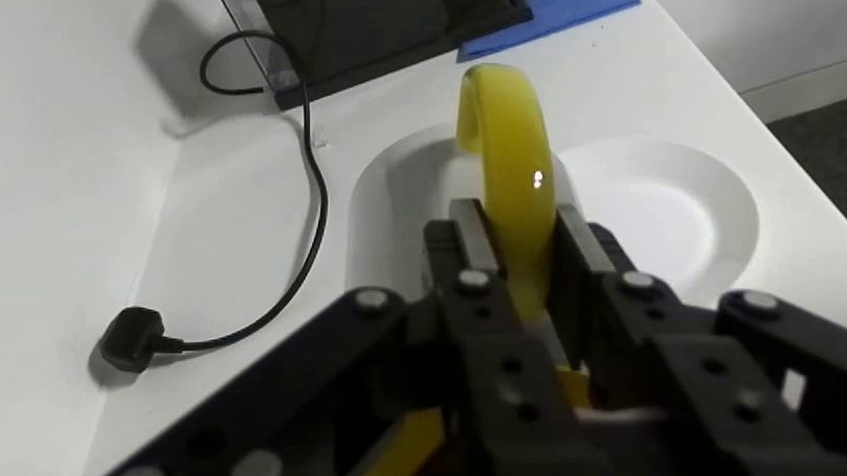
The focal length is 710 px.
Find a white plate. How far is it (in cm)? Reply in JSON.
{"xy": [658, 191], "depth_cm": 54.1}
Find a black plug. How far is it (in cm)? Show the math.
Pixel: (133, 338)
Edges: (116, 317), (151, 361)
Span in the image = sqrt((151 - 116)**2 + (361 - 317)**2) = 56 px
Real span ~ 4.7 cm
Depth = focal length * real span / span in the image = 710 * 4.7 / 56 = 59.6 cm
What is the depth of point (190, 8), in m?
1.068
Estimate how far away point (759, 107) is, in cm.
174.0
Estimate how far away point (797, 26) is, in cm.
159.9
